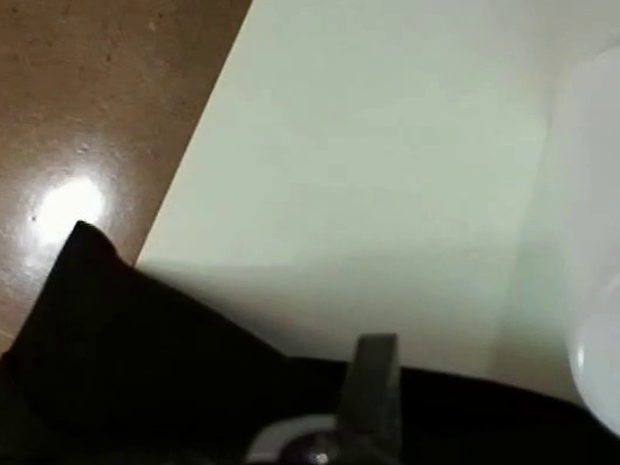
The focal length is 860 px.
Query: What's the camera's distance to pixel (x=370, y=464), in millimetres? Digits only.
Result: 113
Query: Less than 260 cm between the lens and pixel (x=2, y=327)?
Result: yep
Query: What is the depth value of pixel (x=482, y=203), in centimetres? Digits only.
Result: 33.3
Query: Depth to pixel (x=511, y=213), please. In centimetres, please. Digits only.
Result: 33.1
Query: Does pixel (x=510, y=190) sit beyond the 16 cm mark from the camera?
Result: yep
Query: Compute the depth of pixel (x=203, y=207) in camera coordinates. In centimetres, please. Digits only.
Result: 36.4
